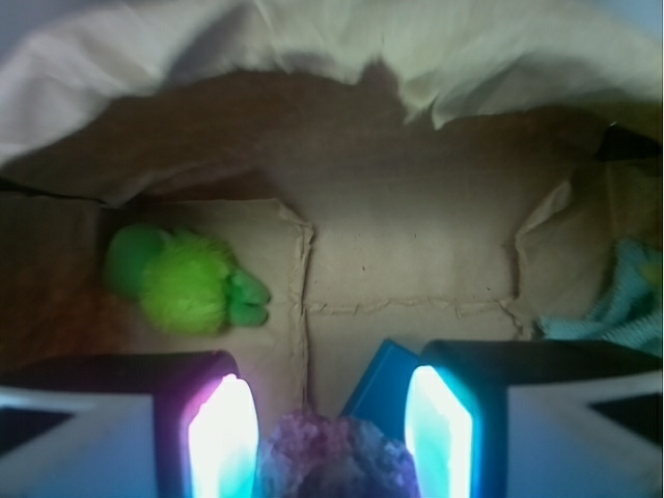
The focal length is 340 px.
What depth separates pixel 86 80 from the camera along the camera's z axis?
65mm

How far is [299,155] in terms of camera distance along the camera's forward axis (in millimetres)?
163

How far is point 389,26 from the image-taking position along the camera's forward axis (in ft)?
0.201

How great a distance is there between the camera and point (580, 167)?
157 millimetres

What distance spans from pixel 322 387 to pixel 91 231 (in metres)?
0.131

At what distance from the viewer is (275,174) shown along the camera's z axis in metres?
0.171

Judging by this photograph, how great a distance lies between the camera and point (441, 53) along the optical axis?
62 millimetres

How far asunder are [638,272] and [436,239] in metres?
0.087

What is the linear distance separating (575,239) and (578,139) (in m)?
0.047

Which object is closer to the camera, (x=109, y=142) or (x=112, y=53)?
(x=112, y=53)

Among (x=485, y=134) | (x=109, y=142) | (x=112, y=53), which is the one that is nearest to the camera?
(x=112, y=53)

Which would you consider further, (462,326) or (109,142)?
(462,326)

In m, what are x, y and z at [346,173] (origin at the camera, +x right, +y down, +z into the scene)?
(0.015, -0.040, 0.170)

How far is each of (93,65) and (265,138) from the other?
9.1 cm

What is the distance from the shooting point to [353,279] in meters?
0.171

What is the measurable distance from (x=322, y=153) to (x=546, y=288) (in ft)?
0.408

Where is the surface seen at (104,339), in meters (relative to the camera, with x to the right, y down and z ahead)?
(-0.109, 0.045, 0.172)

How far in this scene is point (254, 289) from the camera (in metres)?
0.163

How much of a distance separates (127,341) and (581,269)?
9.06 inches

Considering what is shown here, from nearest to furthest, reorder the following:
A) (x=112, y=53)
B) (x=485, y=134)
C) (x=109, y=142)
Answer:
(x=112, y=53), (x=109, y=142), (x=485, y=134)

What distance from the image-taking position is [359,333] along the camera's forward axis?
0.169 metres

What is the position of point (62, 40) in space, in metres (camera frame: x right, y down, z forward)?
(-0.049, -0.041, 0.060)

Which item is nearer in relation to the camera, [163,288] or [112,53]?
[112,53]
